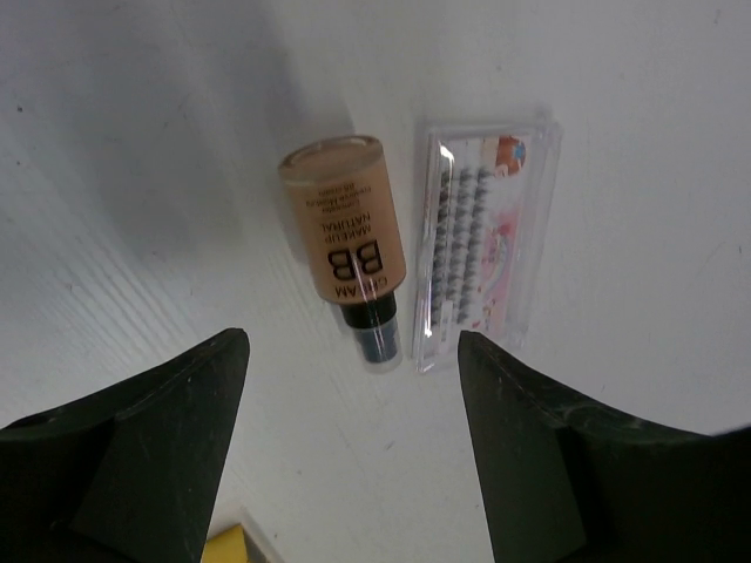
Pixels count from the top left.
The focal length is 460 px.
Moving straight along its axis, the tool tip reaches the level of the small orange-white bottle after 1 inch.
